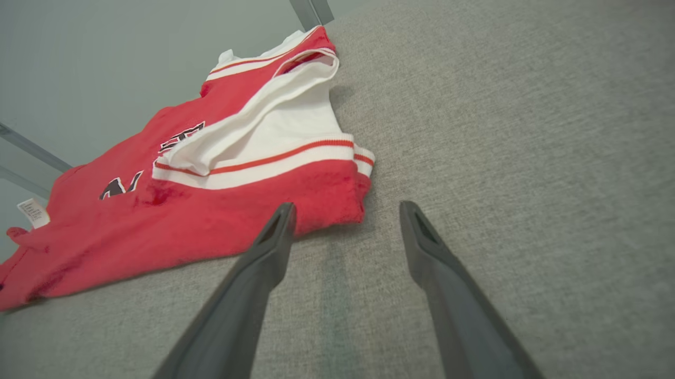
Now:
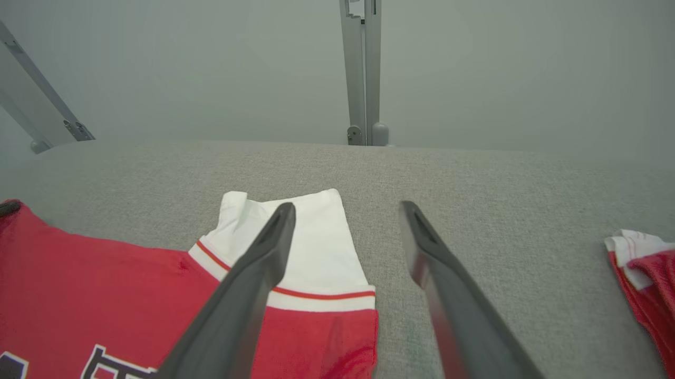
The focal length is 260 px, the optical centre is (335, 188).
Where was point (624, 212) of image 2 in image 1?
out of view
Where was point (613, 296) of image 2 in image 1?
out of view
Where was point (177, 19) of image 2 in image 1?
[119, 21]
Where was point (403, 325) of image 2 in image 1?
[394, 65]
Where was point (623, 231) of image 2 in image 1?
out of view
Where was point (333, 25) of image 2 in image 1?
out of view
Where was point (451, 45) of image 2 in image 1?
out of view
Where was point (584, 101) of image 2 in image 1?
out of view
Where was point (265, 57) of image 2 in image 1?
[209, 18]
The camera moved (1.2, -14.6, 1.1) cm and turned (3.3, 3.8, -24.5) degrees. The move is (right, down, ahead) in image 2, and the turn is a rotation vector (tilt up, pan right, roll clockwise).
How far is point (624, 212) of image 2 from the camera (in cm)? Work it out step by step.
Same point in image 1: out of view, so can't triangulate
Depth ≈ 22.5 cm
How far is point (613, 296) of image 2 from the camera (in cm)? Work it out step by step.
Same point in image 1: out of view, so can't triangulate
Depth ≈ 17.6 cm
